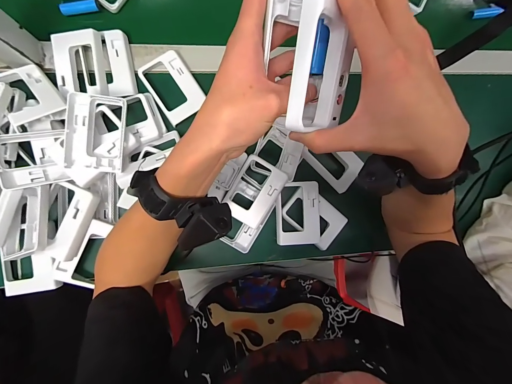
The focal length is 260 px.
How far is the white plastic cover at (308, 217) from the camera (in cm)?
38.5
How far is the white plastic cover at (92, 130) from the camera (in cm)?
32.6
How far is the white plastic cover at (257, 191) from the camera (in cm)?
36.9
